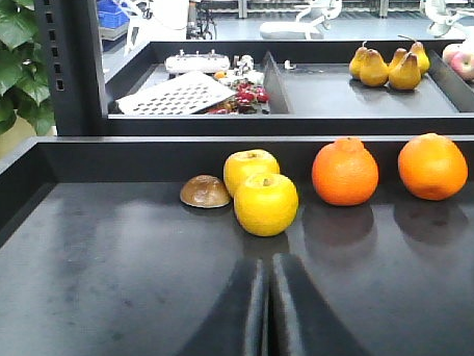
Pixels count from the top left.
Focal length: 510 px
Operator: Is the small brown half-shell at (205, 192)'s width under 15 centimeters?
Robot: yep
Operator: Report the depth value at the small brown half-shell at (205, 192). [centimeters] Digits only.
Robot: 71.6
